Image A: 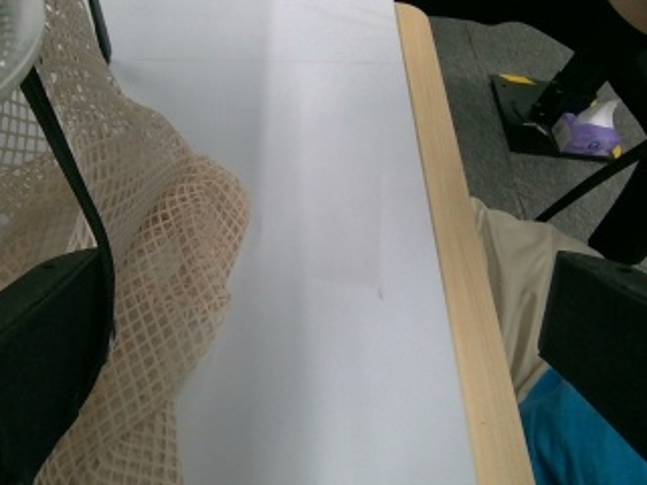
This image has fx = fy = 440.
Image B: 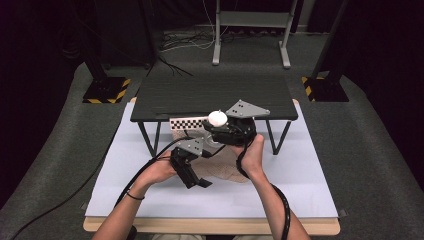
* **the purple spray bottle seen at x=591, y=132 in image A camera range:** 117.8 cm
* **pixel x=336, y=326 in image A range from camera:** 23.6 cm
